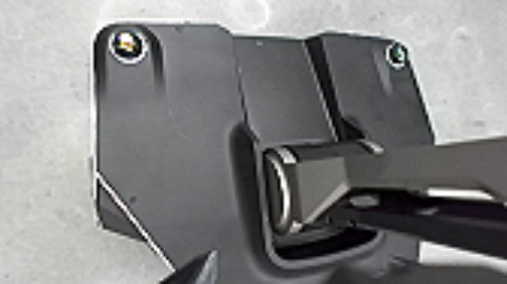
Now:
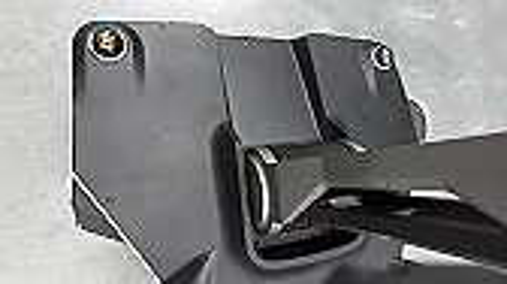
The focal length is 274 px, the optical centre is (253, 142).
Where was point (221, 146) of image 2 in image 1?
[239, 146]
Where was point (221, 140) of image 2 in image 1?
[239, 140]
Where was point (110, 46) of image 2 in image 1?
[129, 47]
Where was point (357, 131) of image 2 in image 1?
[373, 130]
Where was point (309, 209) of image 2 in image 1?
[330, 209]
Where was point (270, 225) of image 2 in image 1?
[290, 224]
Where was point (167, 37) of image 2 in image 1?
[184, 39]
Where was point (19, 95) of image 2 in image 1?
[38, 96]
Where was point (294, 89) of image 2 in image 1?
[309, 89]
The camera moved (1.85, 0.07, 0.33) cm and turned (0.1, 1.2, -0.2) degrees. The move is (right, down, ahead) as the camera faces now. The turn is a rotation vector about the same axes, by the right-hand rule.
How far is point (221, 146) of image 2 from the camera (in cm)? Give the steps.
Same point in image 1: (239, 146)
Lens distortion: small
Corrected for the turn = (239, 146) rotated by (-0.1, -1.2, 0.2) degrees = (233, 146)
Shift in x = 233 − 221 = 12 px
Pixels from centre = 233 − 253 = -20 px
Depth = (focal length × move right − pixels from centre × move ahead) ÷ shift = (274 × 1.85 − (-20) × 0.33) ÷ 12 = (506.9 − (-6.6)) ÷ 12 = 513.5 ÷ 12 = 42.8 cm
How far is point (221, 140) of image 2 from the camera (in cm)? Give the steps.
Same point in image 1: (239, 140)
Lens distortion: small
Corrected for the turn = (239, 140) rotated by (-0.1, -1.2, 0.2) degrees = (233, 140)
Shift in x = 233 − 221 = 12 px
Pixels from centre = 233 − 253 = -20 px
Depth = (focal length × move right − pixels from centre × move ahead) ÷ shift = (274 × 1.85 − (-20) × 0.33) ÷ 12 = (506.9 − (-6.6)) ÷ 12 = 513.5 ÷ 12 = 42.8 cm
